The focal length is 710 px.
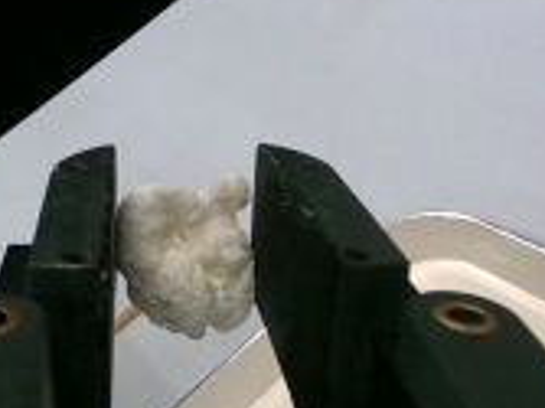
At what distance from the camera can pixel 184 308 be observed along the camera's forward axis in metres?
0.088

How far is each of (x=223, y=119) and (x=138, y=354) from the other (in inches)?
6.14

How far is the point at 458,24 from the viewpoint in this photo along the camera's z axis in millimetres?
380

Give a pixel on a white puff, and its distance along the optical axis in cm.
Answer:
[187,252], 9.0 cm

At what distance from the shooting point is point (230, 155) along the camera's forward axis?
379mm

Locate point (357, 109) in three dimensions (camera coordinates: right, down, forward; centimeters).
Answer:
(4.0, -4.7, 36.3)

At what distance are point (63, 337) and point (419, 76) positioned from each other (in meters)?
0.315

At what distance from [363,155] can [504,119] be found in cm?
5.9

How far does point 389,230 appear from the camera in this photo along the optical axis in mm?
274

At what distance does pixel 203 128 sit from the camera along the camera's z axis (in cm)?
40.9

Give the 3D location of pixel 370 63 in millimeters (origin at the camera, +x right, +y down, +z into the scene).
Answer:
(50, -74, 387)

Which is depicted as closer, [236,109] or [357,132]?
[357,132]

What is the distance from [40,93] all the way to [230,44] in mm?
791

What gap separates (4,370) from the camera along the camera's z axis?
0.058 metres

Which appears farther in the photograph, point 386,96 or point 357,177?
point 386,96

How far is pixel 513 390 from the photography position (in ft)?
0.208

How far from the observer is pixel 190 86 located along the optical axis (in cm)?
45.1

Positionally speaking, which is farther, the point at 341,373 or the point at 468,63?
the point at 468,63
